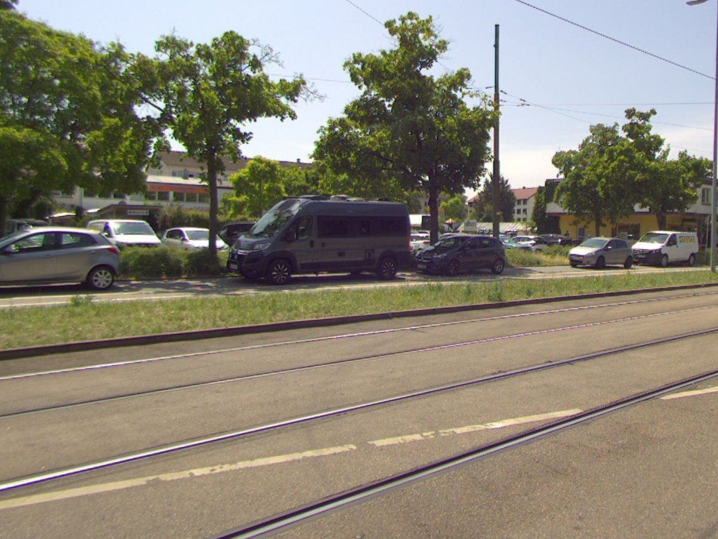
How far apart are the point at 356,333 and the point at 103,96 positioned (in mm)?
38659

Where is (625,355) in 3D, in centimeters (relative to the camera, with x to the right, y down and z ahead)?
(334, 104, 742)

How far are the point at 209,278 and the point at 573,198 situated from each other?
35.4 m

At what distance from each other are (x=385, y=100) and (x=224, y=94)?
713 cm

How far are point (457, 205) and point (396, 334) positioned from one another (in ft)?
173

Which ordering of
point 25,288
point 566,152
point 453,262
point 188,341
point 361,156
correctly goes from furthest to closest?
point 566,152
point 361,156
point 453,262
point 25,288
point 188,341

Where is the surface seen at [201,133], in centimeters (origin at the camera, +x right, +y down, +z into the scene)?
(-453, -381, 1827)

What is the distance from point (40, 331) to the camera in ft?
26.0

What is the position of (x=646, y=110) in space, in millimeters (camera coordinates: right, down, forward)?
(18084, -9599, 36450)

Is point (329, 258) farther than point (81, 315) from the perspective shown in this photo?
Yes

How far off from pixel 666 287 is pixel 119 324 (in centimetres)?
1372

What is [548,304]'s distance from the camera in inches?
491

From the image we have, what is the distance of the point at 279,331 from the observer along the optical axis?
8.96 meters

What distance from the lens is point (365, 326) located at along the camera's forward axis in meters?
9.53

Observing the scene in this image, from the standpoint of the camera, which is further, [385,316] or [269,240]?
[269,240]

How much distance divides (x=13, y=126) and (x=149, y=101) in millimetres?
17207

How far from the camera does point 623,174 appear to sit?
35552 mm

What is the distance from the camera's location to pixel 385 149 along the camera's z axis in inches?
1029

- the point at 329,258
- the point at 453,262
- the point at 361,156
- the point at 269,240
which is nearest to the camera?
the point at 269,240

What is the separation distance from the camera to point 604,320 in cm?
1019

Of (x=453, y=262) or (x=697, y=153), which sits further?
(x=697, y=153)

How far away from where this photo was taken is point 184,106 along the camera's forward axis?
18786 mm

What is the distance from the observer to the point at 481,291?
13264 mm
